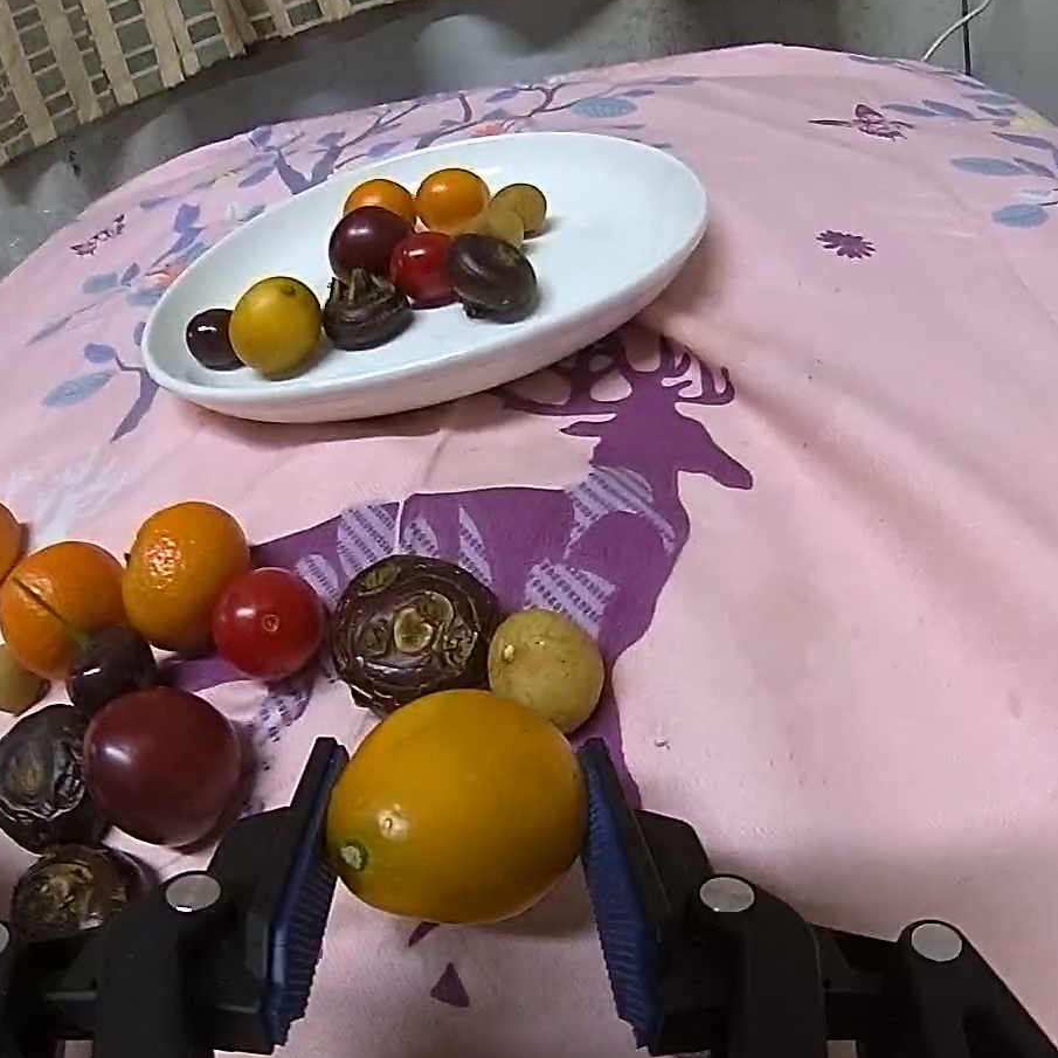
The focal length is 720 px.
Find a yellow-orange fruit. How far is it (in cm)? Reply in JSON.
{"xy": [456, 809], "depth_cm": 9.2}
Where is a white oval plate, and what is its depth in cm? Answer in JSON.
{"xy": [612, 297], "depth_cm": 21.0}
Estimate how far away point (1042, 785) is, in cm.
11.3
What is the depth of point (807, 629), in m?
0.158
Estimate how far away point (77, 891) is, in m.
0.139
